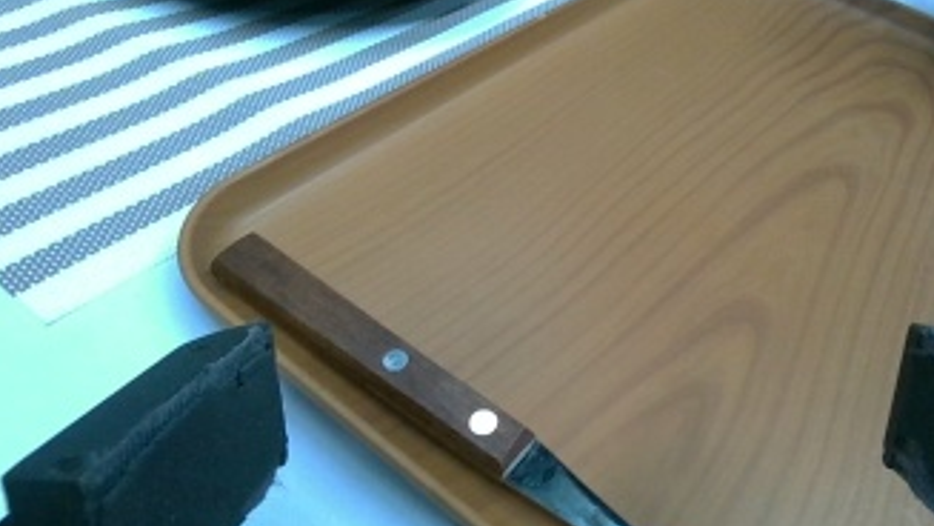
What's the actual width across the wooden handle at pixel (361, 350) (centimeters)?
Answer:
1.4
If I'm looking through this camera, how far away is the striped placemat (centimeters)?
Answer:
22.6
Give the depth of the wooden handle at pixel (361, 350) relative to the camera. Measure in centimeters.
Answer:
15.0
